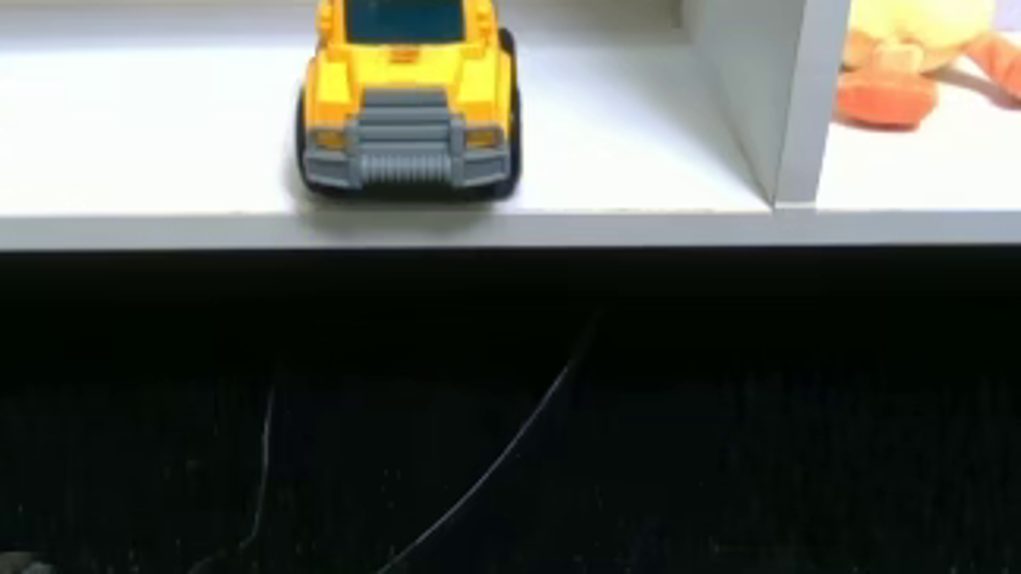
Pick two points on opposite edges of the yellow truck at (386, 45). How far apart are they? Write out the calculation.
True span: about 5.4 cm
Edge pixels: (319, 45), (512, 45)
Span in the image = 512 - 319 = 193 px
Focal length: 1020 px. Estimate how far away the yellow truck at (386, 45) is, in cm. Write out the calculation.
Depth = focal length * true span / span in the image = 1020 * 5.4 / 193 = 28.5 cm
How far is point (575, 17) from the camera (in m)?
0.435
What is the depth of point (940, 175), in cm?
30.8
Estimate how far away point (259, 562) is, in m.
0.306
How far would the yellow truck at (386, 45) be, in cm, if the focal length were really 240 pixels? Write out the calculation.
Depth = focal length * true span / span in the image = 240 * 5.4 / 193 = 6.7 cm
